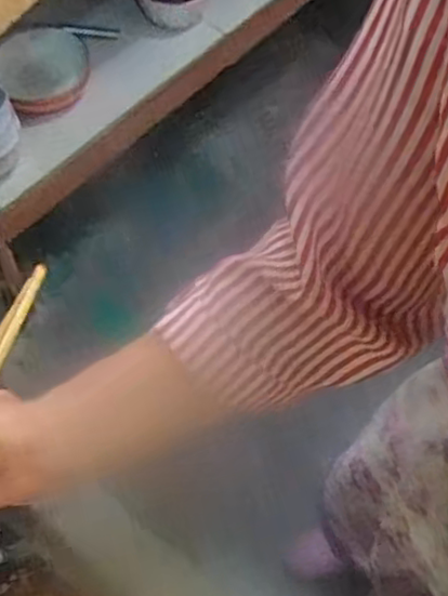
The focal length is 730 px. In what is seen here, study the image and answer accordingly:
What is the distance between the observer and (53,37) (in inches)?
56.73

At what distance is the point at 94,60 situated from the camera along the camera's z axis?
4.830ft

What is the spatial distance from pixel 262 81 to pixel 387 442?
1281 mm

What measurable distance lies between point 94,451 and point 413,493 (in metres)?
0.238

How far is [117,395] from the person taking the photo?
0.420 meters

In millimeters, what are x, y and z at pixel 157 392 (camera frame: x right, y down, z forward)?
(-37, 55, 415)

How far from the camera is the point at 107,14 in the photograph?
1501 millimetres

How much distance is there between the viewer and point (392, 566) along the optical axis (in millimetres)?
598

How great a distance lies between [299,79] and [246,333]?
4.946 ft

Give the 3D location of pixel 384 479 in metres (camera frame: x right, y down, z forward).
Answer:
(0.138, 0.156, 0.601)

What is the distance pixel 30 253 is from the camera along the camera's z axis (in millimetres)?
1445

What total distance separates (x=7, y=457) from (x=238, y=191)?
1.477m

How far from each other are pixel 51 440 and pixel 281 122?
1530 millimetres

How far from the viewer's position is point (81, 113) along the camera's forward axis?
1.405m

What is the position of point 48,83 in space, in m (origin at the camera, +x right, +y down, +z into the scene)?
(-0.310, -0.376, 1.400)

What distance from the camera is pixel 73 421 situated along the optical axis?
42.4 cm

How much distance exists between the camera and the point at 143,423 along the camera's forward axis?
1.373 feet
